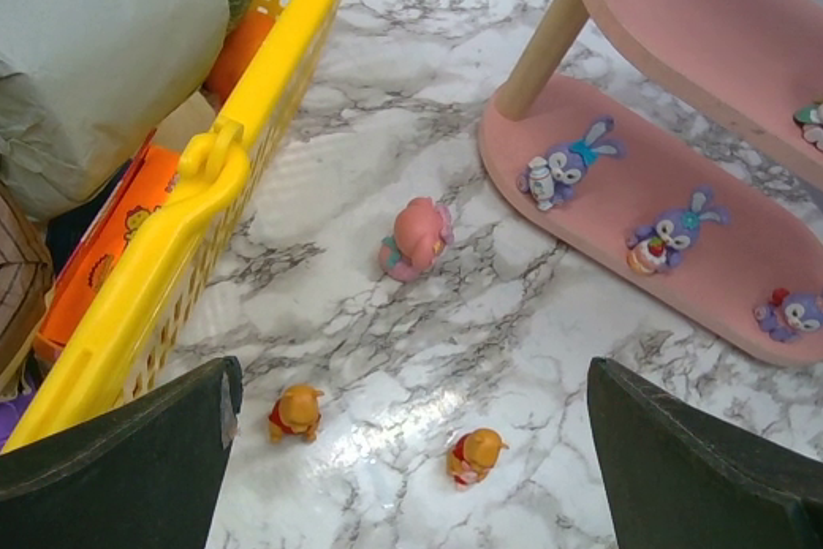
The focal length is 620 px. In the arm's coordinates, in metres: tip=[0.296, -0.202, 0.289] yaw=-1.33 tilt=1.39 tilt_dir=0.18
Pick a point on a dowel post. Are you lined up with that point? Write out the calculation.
Dowel post: pixel (516, 98)
Spot straight below the gripper: (284, 533)
Gap right in the picture ≈ 0.147 m
Gap up in the picture ≈ 0.351 m
Picture right, in the arm's axes = (cos(yaw), sin(yaw)) = (cos(-1.33), sin(-1.33)) = (0.238, -0.971)
Picture up, in the arm's axes = (-sin(yaw), cos(yaw)) = (0.971, 0.238)
Move = gap right × picture right + gap up × picture up = 0.147 × (0.238, -0.971) + 0.351 × (0.971, 0.238) = (0.376, -0.059) m
Target = tip + move = (0.296, -0.202) + (0.376, -0.059) = (0.672, -0.261) m
Length of the move = √(0.376² + (-0.059)²) = 0.381 m
Lined up (within 0.02 m)? 0.381 ≥ 0.02, so no
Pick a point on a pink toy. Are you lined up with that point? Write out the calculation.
Pink toy: pixel (421, 236)
Spot straight below the gripper: (284, 533)
Gap right in the picture ≈ 0.066 m
Gap up in the picture ≈ 0.192 m
Picture right, in the arm's axes = (cos(yaw), sin(yaw)) = (cos(-1.33), sin(-1.33)) = (0.238, -0.971)
Picture up, in the arm's axes = (-sin(yaw), cos(yaw)) = (0.971, 0.238)
Move = gap right × picture right + gap up × picture up = 0.066 × (0.238, -0.971) + 0.192 × (0.971, 0.238) = (0.202, -0.018) m
Target = tip + move = (0.296, -0.202) + (0.202, -0.018) = (0.498, -0.220) m
Length of the move = √(0.202² + (-0.018)²) = 0.203 m
Lined up (within 0.02 m)? 0.203 ≥ 0.02, so no
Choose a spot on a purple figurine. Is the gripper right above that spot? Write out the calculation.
Purple figurine: pixel (551, 176)
Spot straight below the gripper: (284, 533)
Gap right in the picture ≈ 0.168 m
Gap up in the picture ≈ 0.267 m
Picture right, in the arm's axes = (cos(yaw), sin(yaw)) = (cos(-1.33), sin(-1.33)) = (0.238, -0.971)
Picture up, in the arm's axes = (-sin(yaw), cos(yaw)) = (0.971, 0.238)
Move = gap right × picture right + gap up × picture up = 0.168 × (0.238, -0.971) + 0.267 × (0.971, 0.238) = (0.299, -0.100) m
Target = tip + move = (0.296, -0.202) + (0.299, -0.100) = (0.595, -0.302) m
Length of the move = √(0.299² + (-0.100)²) = 0.315 m
Lined up (within 0.02 m)? 0.315 ≥ 0.02, so no
